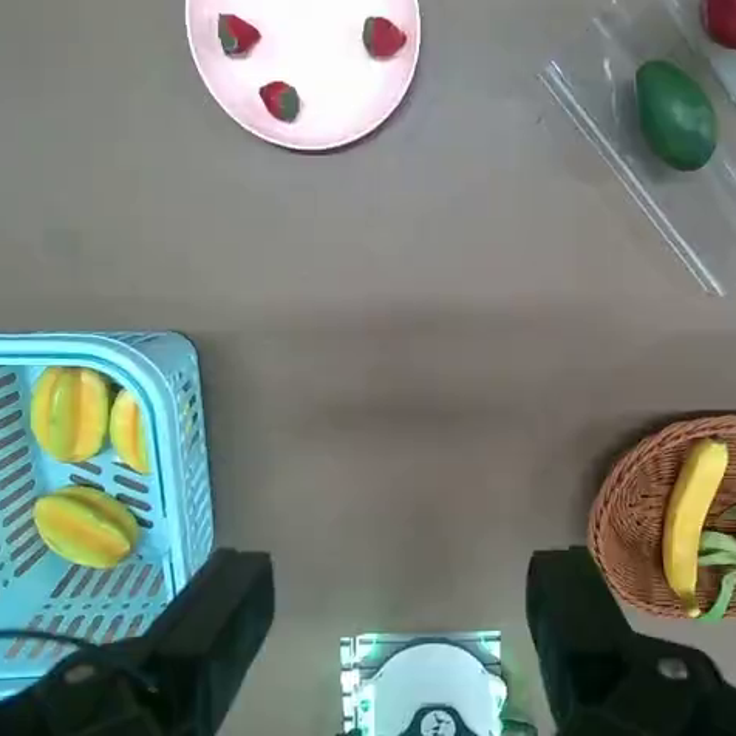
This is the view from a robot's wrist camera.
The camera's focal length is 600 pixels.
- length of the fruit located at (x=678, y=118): 9cm.
